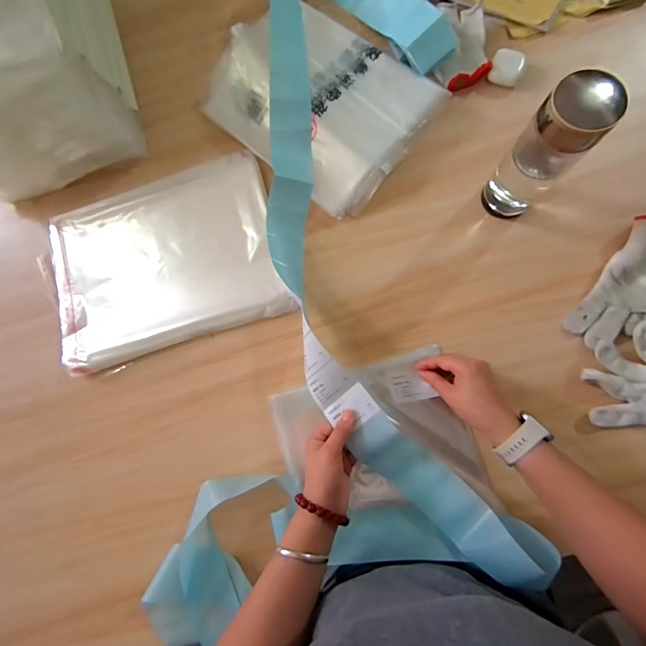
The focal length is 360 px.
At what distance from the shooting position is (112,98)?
493 mm

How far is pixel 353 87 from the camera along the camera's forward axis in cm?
51.1

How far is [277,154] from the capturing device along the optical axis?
49.2 cm

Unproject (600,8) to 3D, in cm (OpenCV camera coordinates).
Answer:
(40.3, -45.9, 52.4)

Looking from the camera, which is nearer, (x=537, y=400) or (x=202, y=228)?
(x=537, y=400)

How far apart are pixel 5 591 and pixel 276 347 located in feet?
1.725

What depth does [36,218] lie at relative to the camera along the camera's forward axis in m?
0.566

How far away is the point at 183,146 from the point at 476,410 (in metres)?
0.561

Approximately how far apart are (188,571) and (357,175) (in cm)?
56.9

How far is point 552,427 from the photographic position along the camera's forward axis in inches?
18.75

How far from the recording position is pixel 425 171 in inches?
20.39

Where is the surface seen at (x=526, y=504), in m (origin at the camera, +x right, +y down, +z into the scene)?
(0.244, 0.218, 0.454)

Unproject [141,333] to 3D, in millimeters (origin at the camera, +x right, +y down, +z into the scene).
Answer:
(-274, 15, 531)

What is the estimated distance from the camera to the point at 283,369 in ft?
1.692

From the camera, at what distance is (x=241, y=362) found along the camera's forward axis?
52.4cm

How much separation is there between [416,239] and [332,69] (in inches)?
11.07

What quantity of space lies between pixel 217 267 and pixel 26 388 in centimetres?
37.4

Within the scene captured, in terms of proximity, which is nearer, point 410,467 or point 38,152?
point 410,467

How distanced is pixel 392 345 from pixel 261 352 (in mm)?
187

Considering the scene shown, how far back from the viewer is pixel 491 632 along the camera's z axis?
0.228 m
